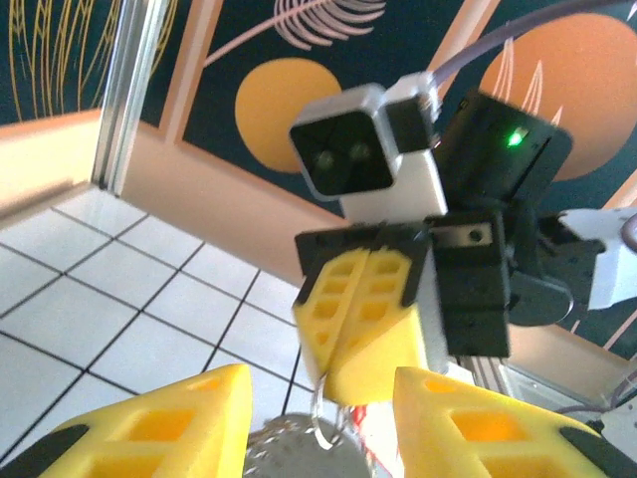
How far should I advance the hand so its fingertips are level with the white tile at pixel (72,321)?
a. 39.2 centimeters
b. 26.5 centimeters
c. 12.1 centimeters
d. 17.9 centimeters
b
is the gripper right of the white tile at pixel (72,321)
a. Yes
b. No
a
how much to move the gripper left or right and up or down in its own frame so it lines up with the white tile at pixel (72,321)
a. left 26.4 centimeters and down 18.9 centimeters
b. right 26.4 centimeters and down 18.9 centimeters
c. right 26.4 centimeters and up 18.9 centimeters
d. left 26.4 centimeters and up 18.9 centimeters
a
